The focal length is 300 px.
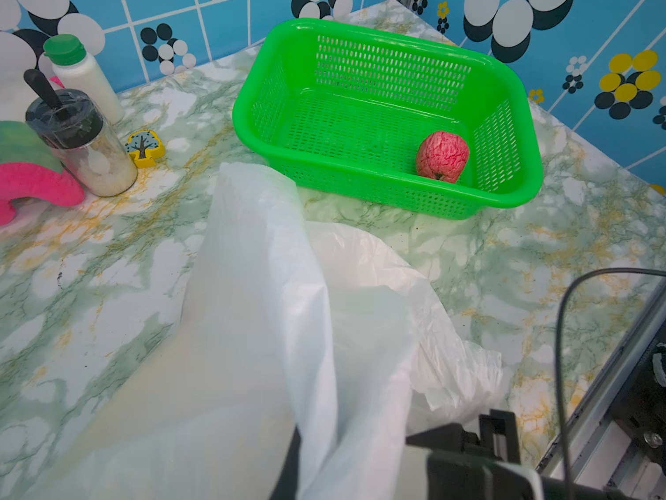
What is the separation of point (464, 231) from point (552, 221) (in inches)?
5.59

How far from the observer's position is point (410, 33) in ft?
2.060

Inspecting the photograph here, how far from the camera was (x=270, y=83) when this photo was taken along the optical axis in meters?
0.398

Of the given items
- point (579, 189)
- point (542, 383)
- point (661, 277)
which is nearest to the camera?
point (542, 383)

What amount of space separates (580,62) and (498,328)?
1.653ft

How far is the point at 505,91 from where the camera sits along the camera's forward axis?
436 mm

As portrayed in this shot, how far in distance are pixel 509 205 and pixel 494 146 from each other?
0.501 ft

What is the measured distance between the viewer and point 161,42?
468 millimetres

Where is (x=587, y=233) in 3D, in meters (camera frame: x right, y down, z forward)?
(0.372, -0.024, 0.454)

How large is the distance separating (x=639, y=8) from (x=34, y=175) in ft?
2.841

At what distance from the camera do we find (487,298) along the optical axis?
1.284ft

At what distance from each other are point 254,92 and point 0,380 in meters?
0.392

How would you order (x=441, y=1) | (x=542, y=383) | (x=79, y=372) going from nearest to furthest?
(x=79, y=372) < (x=542, y=383) < (x=441, y=1)

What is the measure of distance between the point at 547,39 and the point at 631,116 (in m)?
0.196

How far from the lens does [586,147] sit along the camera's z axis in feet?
1.752

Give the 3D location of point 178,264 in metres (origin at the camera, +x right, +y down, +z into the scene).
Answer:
(-0.190, 0.015, 0.354)

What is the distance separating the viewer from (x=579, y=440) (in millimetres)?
338

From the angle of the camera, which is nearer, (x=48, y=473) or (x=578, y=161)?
(x=48, y=473)

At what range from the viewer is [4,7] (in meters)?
0.336

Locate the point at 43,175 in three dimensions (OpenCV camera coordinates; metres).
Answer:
(-0.335, -0.081, 0.318)

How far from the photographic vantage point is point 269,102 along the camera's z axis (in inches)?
15.79

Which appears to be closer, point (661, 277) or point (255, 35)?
point (661, 277)

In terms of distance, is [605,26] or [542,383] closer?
[542,383]
